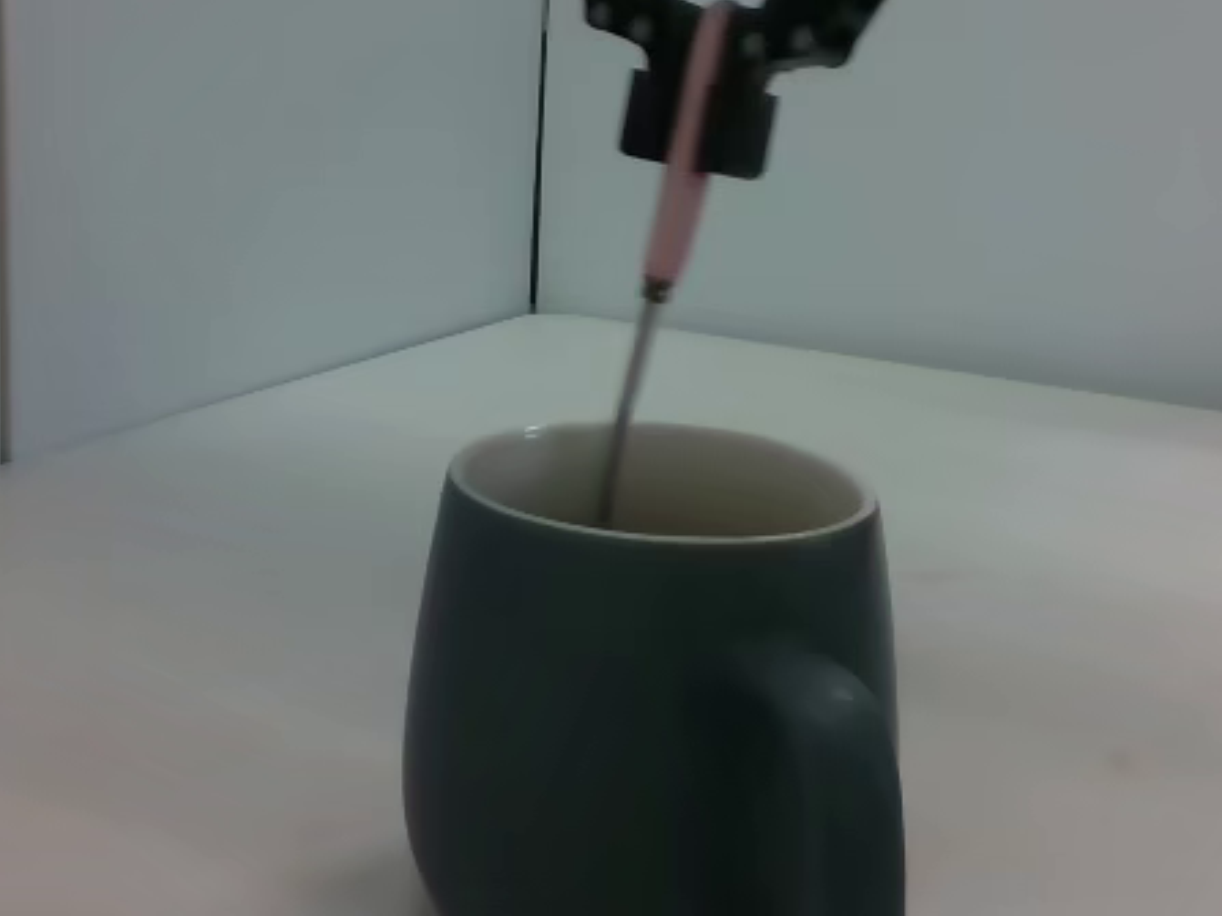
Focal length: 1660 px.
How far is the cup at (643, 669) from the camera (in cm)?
29.0
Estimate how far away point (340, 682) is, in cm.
43.7
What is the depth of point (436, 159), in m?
0.861
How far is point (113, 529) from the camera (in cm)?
55.4
